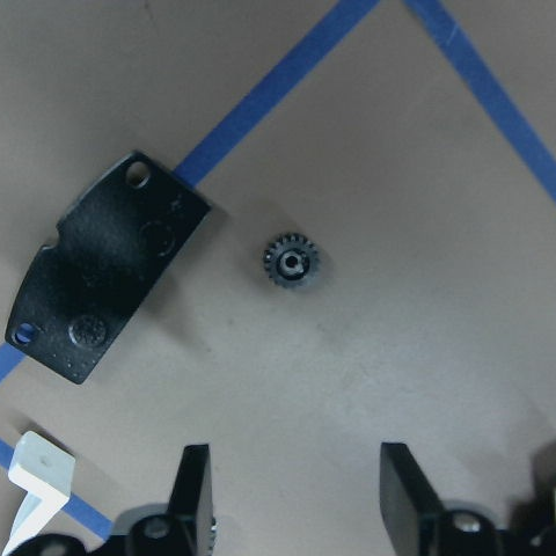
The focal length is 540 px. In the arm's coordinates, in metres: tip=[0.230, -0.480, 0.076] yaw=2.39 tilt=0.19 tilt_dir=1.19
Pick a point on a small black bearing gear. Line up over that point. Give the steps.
Small black bearing gear: pixel (290, 257)
Where the gripper would land: (269, 362)
Gap right in the picture ≈ 0.008 m
Gap up in the picture ≈ 0.047 m
Picture right, in the arm's axes = (cos(yaw), sin(yaw)) = (cos(2.39), sin(2.39)) = (-0.731, 0.683)
Picture up, in the arm's axes = (-sin(yaw), cos(yaw)) = (-0.683, -0.731)
Move = gap right * picture right + gap up * picture up = 0.008 * (-0.731, 0.683) + 0.047 * (-0.683, -0.731) = (-0.038, -0.029) m
Target = tip + move = (0.230, -0.480) + (-0.038, -0.029) = (0.192, -0.509) m
Distance to move = sqrt((-0.038)^2 + (-0.029)^2) = 0.048 m
Already lined up (within 0.02 m)? 0.048 >= 0.02, so no
